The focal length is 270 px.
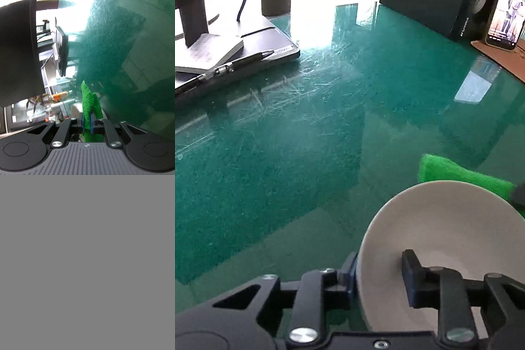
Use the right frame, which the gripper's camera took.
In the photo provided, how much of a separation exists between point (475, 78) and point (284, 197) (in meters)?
0.307

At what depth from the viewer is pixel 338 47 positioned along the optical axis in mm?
337

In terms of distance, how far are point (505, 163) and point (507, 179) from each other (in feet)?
0.069

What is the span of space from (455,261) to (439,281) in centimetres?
4.9

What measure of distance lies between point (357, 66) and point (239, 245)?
243 mm

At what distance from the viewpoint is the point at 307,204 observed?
7.67 inches

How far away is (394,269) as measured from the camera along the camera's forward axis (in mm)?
131

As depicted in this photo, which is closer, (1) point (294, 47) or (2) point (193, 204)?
(2) point (193, 204)

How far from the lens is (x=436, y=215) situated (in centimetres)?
13.9

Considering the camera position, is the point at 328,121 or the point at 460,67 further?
the point at 460,67

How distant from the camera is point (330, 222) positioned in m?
0.188

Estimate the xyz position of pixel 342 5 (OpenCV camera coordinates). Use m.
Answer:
(-0.024, -0.335, 0.452)

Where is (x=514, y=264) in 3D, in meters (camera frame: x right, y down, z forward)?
(0.089, 0.048, 0.120)

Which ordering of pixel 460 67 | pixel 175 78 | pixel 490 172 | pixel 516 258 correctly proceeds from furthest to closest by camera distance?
pixel 460 67 → pixel 175 78 → pixel 490 172 → pixel 516 258

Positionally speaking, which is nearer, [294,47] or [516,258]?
[516,258]

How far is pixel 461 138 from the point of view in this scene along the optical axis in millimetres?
254

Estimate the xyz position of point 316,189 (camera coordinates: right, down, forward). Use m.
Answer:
(-0.026, 0.011, 0.203)

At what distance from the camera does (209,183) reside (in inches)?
7.79

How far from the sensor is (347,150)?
0.748 ft

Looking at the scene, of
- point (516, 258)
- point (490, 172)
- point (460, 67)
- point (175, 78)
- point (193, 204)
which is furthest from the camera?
point (460, 67)

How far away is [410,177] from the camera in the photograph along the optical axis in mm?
217

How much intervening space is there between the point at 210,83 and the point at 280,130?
11.2 centimetres
